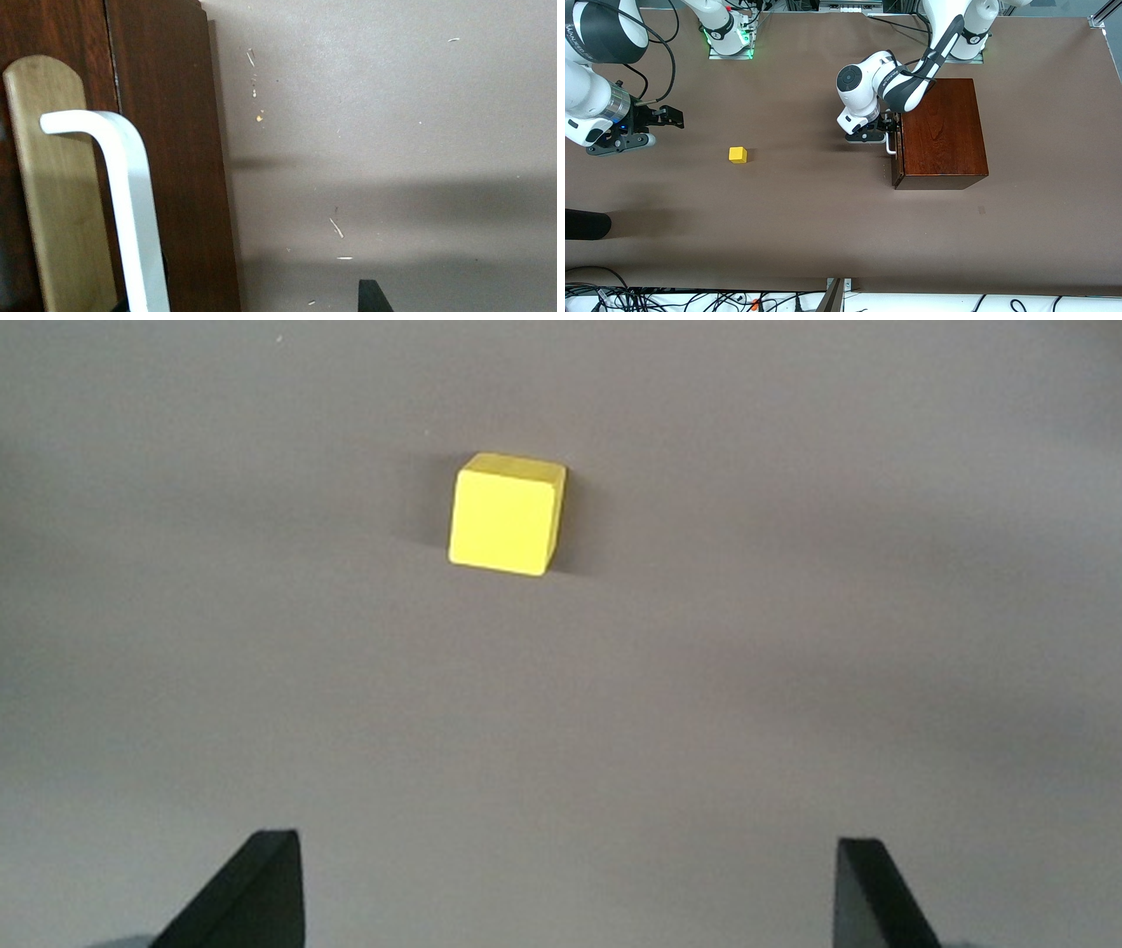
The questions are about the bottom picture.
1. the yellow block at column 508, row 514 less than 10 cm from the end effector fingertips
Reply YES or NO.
NO.
